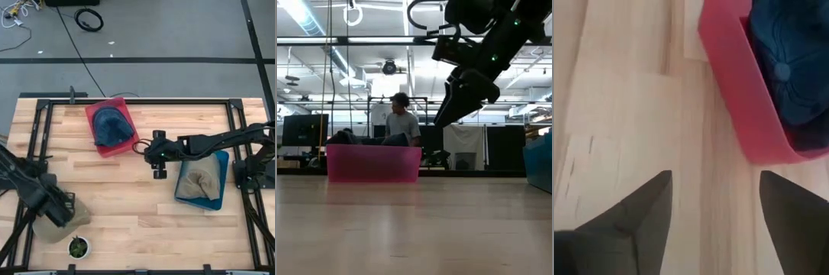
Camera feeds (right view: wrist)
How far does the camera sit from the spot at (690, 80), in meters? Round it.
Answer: about 0.23 m
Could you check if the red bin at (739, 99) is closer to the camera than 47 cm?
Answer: yes
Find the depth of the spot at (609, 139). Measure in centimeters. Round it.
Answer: about 20 cm
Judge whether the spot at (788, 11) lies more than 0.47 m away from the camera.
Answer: no
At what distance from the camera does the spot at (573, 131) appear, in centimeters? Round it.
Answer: about 19 cm
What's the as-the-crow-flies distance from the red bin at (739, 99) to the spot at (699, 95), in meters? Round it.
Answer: about 0.04 m
